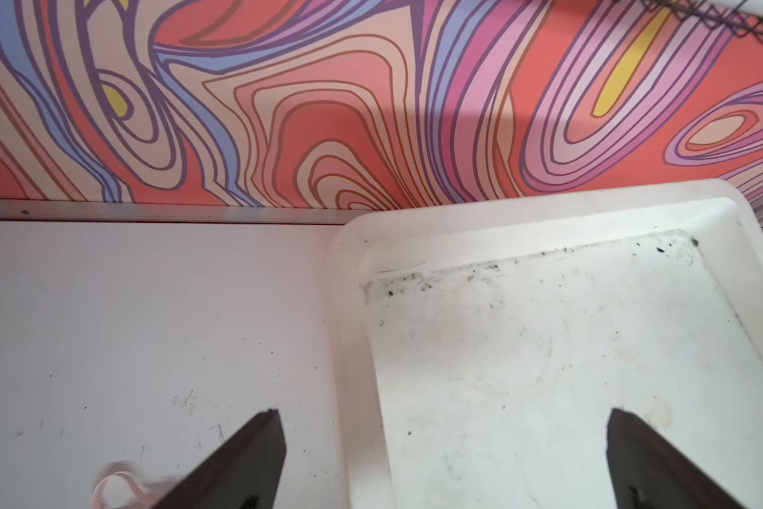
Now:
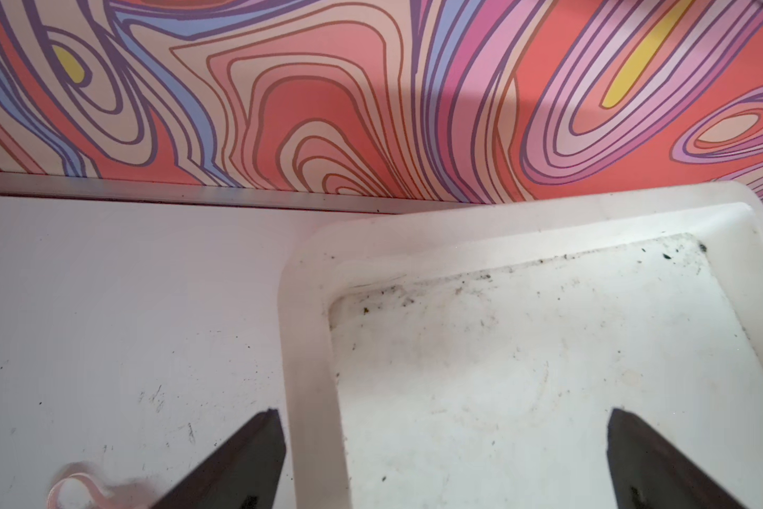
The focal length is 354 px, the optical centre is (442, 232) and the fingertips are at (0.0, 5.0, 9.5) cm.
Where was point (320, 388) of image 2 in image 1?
[360, 350]
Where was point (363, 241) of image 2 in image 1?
[390, 229]
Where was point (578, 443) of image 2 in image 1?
[579, 409]
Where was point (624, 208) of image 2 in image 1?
[614, 202]
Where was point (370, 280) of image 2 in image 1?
[394, 266]
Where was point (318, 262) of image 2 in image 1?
[354, 245]
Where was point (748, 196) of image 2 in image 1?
[731, 191]
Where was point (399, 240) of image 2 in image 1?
[419, 229]
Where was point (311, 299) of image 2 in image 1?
[350, 276]
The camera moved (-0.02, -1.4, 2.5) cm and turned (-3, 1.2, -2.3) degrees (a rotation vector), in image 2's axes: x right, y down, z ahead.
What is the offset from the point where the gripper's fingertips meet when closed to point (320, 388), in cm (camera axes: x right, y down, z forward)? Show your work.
Same point in image 1: (360, 350)
Lens distortion: small
Without the rotation = (360, 350) rotated by (3, -1.2, 2.3) degrees = (349, 327)
Parallax in y = 327 - 388 = -61 px
Pixels from centre = 327 - 232 = 95 px
Depth = (focal length * move down - pixels from centre * move ahead) / parallax = (354 * (-1.4) - 95 * 2.5) / (-61) = (-495.6 - 237.5) / (-61) = -733.1 / (-61) = 12.0 cm
Right of the camera ~ -4.1 cm
Down from the camera ~ 4.9 cm
From the fingertips = (right, down, depth) - fingertips = (-4.1, 4.9, 12.0) - (0.0, 5.0, 9.5) = (-4.1, -0.1, 2.5) cm
Is that point where the fingertips would close? no
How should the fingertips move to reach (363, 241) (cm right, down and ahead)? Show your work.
Same point in image 1: (390, 229)
Lens distortion: small
Without the rotation = (390, 229) rotated by (3, -1.2, 2.3) degrees = (383, 208)
Parallax in y = 208 - 241 = -33 px
Pixels from centre = 208 - 232 = -24 px
Depth = (focal length * move down - pixels from centre * move ahead) / parallax = (354 * (-1.4) - (-24) * 2.5) / (-33) = (-495.6 - (-60)) / (-33) = -435.6 / (-33) = 13.2 cm
Right of the camera = (x - centre x) * depth / focal length = (363 - 442) * 13.2 / 354 = -2.9 cm
Down from the camera = (y - centre y) * depth / focal length = (241 - 232) * 13.2 / 354 = 0.3 cm
From the fingertips = (right, down, depth) - fingertips = (-2.9, 0.3, 13.2) - (0.0, 5.0, 9.5) = (-2.9, -4.7, 3.7) cm
Is that point where the fingertips would close? no
